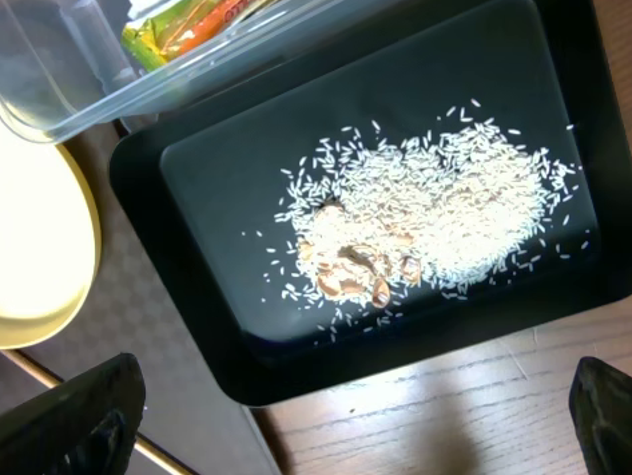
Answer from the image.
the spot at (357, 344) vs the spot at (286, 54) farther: the spot at (357, 344)
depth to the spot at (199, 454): 35.7 centimeters
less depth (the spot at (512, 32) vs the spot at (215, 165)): the spot at (512, 32)
